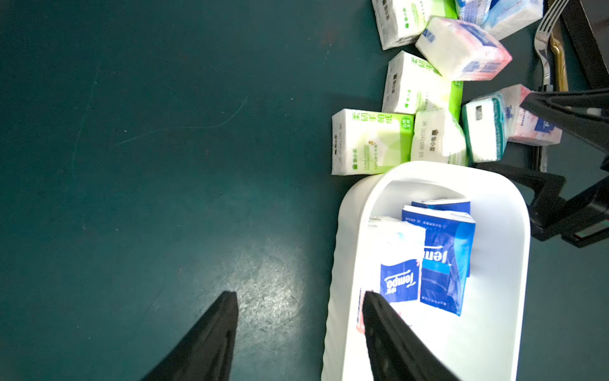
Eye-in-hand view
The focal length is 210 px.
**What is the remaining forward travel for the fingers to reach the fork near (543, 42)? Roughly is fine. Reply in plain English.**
250 mm more.

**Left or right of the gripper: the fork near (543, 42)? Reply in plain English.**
Right.

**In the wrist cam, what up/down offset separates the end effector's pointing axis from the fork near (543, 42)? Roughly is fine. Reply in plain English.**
The fork near (543, 42) is 117 mm up.

